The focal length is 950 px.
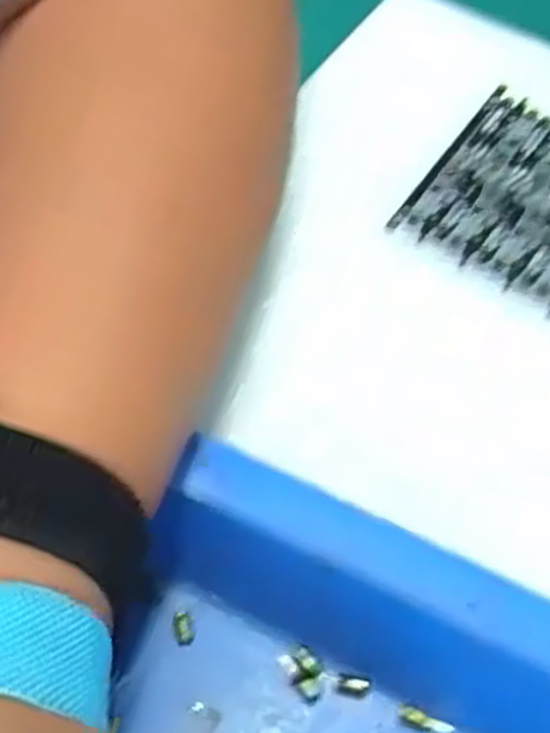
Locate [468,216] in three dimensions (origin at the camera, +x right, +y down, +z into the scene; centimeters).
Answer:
(6.5, -5.1, 31.6)

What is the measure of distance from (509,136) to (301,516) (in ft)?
0.558

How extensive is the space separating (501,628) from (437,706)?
3.0 cm

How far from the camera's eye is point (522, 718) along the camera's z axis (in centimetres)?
23.3

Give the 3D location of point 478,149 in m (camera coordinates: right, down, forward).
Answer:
(0.072, -0.076, 0.329)

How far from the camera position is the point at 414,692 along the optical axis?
0.802ft

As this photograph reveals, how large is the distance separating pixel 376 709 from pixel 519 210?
0.164m

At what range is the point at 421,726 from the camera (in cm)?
24.7

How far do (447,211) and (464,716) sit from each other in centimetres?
15.6

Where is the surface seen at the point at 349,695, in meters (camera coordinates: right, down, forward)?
(0.019, 0.083, 0.251)

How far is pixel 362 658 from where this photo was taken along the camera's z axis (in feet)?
0.804

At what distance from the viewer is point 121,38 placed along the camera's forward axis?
0.275 meters

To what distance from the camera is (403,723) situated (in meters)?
0.248

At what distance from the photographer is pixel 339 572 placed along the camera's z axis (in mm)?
234

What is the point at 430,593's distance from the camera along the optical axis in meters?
0.232

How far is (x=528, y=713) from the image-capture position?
0.232m

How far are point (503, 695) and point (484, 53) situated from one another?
233mm

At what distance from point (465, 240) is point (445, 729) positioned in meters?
0.148
